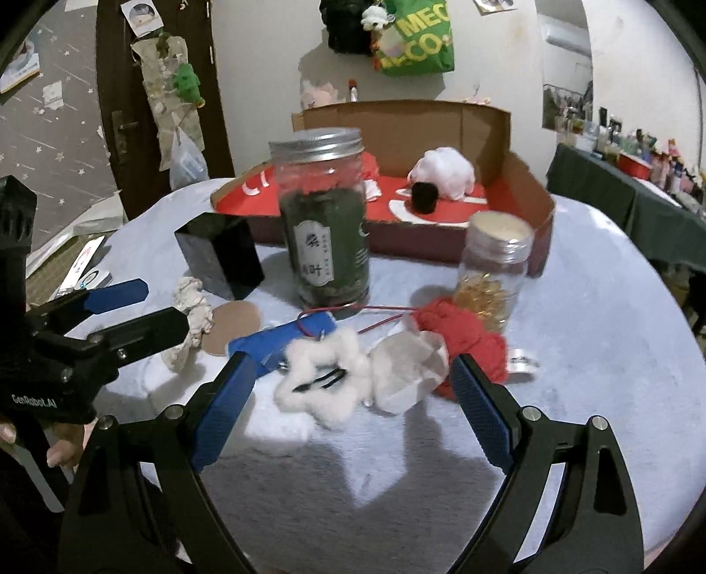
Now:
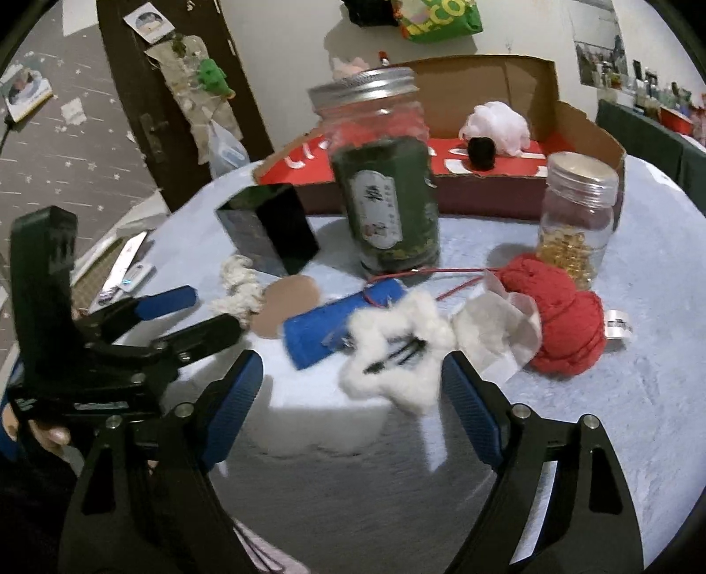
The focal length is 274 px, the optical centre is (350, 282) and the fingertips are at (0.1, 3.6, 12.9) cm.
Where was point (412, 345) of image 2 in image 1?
[337, 372]
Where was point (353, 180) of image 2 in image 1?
[296, 227]
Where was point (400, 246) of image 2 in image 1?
[332, 285]
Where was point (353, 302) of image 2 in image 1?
[289, 330]
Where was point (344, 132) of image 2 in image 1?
[293, 185]
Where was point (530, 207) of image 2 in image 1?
[457, 253]
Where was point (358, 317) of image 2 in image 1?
[292, 345]
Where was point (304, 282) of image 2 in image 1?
[248, 308]
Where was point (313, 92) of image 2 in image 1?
[273, 145]
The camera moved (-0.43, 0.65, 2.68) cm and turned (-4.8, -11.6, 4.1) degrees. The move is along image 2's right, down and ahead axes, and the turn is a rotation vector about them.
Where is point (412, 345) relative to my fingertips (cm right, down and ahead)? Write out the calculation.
Same point in image 1: (337, 372)
Lens distortion: too large to triangulate
Depth ≈ 13.1 cm
Right of the camera = (x - centre x) · depth / focal length = (412 - 350) · 13.1 / 274 = 3.0 cm
Down from the camera = (y - centre y) · depth / focal length = (345 - 282) · 13.1 / 274 = 3.0 cm
Offset = (right, down, depth) - fingertips = (3.0, 3.0, 13.1) - (0.1, 3.6, 12.9) = (2.9, -0.6, 0.2) cm
Would closing now pinch that exact spot? maybe
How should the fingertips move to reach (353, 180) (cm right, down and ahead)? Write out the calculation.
Same point in image 1: (296, 227)
Lens distortion: too large to triangulate
Depth ≈ 13.3 cm
Right of the camera ≈ 0.1 cm
Down from the camera ≈ -5.2 cm
Offset = (right, down, depth) - fingertips = (0.1, -5.2, 13.3) - (0.1, 3.6, 12.9) = (0.0, -8.8, 0.4) cm
Would closing now pinch that exact spot? no
